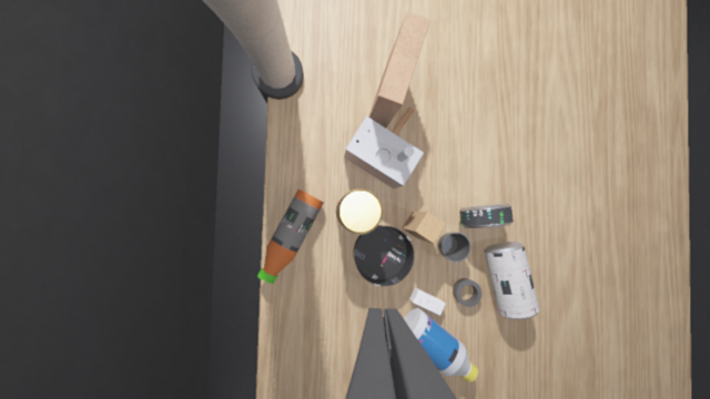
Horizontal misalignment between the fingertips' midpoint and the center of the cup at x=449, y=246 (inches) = 8 in
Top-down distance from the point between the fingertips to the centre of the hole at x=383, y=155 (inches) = 6 in
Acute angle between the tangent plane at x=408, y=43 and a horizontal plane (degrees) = 0 degrees
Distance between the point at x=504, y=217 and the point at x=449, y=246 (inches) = 4 in
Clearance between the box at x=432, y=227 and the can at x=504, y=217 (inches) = 2 in
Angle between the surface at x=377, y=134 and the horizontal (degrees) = 0 degrees
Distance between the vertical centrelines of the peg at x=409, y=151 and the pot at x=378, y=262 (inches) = 6 in
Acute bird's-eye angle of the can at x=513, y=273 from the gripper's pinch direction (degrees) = 75 degrees
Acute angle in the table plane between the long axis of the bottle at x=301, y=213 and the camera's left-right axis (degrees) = 62 degrees
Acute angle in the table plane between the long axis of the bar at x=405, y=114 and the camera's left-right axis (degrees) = 56 degrees
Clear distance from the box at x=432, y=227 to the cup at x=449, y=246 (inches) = 1 in
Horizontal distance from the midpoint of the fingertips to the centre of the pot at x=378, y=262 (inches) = 3 in
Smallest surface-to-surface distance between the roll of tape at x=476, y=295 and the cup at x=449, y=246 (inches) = 2 in
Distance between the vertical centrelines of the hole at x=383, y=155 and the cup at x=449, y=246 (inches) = 8 in
